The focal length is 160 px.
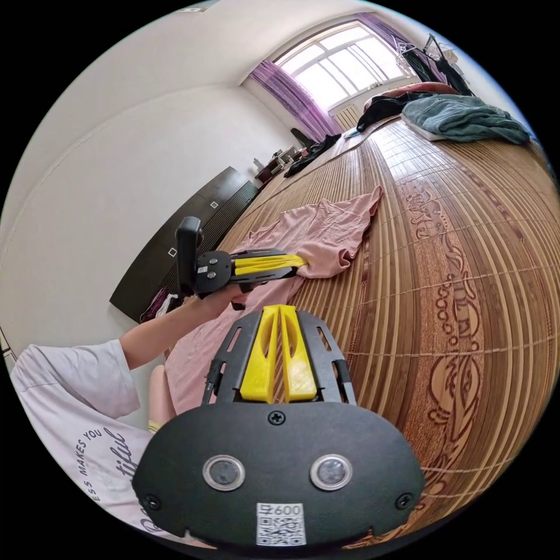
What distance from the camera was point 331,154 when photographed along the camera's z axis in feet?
2.44

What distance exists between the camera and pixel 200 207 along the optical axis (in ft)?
5.65

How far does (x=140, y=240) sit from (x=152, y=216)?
12.09 inches

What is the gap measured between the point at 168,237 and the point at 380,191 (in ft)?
6.14

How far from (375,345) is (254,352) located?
0.12 metres

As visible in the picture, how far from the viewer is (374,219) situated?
23.2 centimetres

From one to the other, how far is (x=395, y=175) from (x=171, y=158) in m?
2.67

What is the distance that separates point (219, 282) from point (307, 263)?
0.488ft

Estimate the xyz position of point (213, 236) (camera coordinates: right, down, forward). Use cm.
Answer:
(-76.5, -58.3, 175.5)

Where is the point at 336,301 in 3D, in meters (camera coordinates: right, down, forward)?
(0.077, 0.020, 0.213)

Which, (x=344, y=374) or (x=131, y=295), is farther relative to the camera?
(x=131, y=295)

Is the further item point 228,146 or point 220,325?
point 228,146

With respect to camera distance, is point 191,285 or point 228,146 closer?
point 191,285

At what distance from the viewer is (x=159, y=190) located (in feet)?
4.82

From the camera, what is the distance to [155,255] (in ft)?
4.50

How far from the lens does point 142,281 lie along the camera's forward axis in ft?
4.14

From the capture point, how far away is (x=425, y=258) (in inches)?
5.16

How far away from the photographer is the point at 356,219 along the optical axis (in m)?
0.27

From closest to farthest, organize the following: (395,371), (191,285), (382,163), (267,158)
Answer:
(395,371), (191,285), (382,163), (267,158)

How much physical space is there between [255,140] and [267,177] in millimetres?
1147

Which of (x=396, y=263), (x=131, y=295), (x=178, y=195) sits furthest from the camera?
(x=178, y=195)

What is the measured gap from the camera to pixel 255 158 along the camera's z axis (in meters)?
2.24

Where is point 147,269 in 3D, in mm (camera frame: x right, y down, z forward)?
(-1298, -177, 1308)
